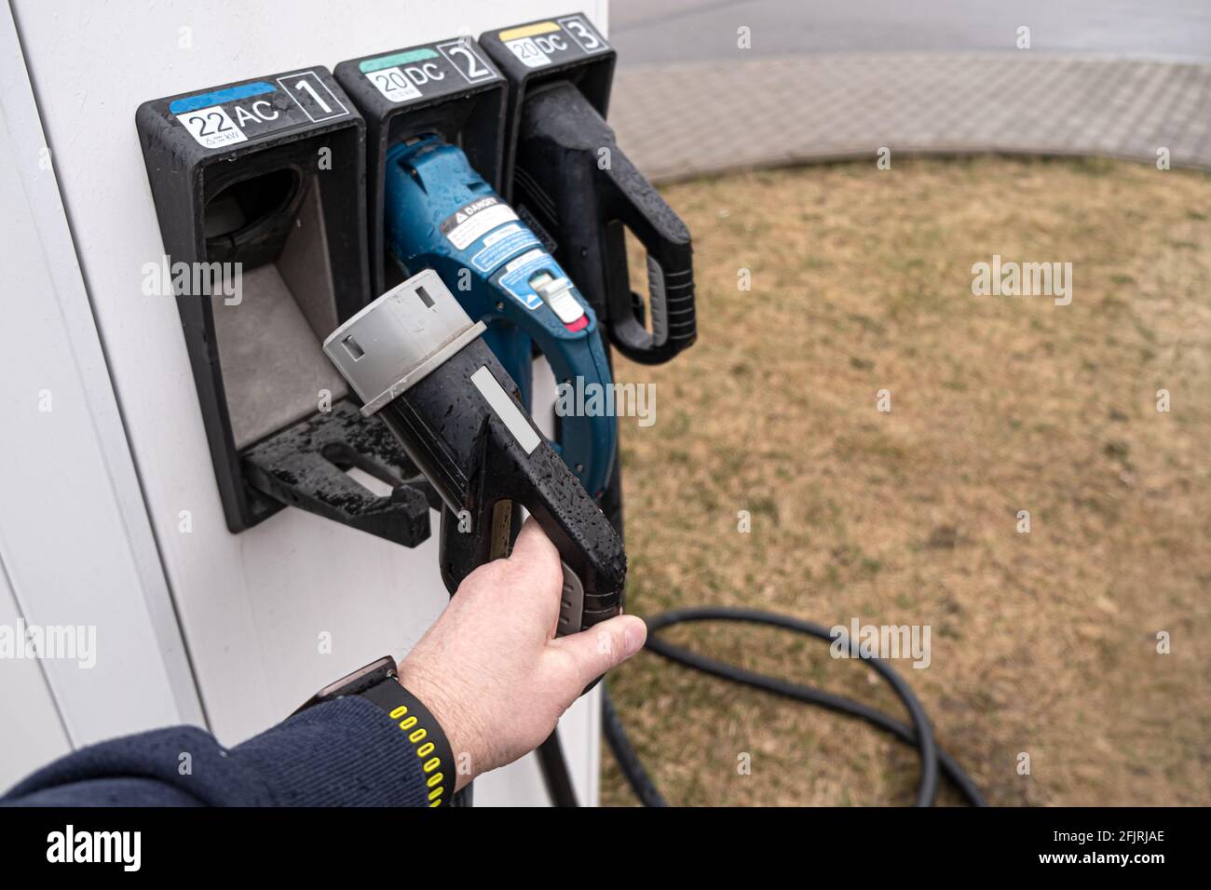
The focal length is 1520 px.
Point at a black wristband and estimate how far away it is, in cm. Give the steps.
Pixel: (419, 736)
Opposite edges: (387, 680), (452, 794)
Apparent span = sqrt((452 - 387)^2 + (794 - 680)^2) = 131 px
True span ≈ 6.6 cm
Distance = focal length * true span / apparent span = 1520 * 6.6 / 131 = 76.6 cm
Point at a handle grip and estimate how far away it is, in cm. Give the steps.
Pixel: (500, 478)
Opposite edges: (423, 381), (609, 615)
Apparent span = sqrt((609 - 423)^2 + (615 - 381)^2) = 299 px
True span ≈ 16.8 cm
Distance = focal length * true span / apparent span = 1520 * 16.8 / 299 = 85.4 cm
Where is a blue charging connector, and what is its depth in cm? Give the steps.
Pixel: (503, 286)
Opposite edges: (401, 143), (612, 467)
Apparent span = sqrt((612 - 401)^2 + (467 - 143)^2) = 387 px
True span ≈ 24.7 cm
Distance = focal length * true span / apparent span = 1520 * 24.7 / 387 = 97.0 cm
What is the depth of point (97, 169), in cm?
80.7
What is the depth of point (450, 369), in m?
0.839
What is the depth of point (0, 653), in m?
0.919
